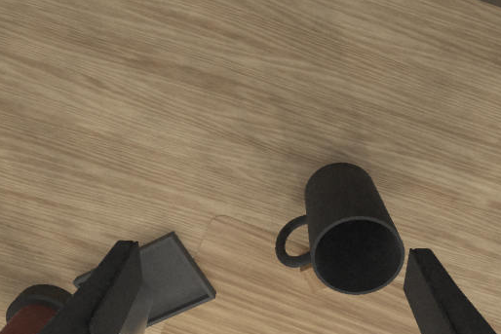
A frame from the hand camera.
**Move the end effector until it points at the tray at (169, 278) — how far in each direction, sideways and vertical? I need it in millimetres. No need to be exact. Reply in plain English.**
Lining the jaws up with the tray at (169, 278) requires a translation of 129 mm to the left and 232 mm down.

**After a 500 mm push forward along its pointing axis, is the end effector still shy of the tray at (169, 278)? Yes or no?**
No

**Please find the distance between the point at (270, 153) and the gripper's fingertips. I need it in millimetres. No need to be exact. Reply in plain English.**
The separation between the fingertips and the point at (270, 153) measures 265 mm.

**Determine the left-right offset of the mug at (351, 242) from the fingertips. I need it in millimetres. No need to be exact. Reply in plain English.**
Compared with the fingertips, the mug at (351, 242) sits off to the side by 79 mm to the right.

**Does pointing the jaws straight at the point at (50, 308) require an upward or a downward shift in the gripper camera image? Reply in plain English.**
In the camera picture, the jaws need to travel toward the point at (50, 308) by going down.

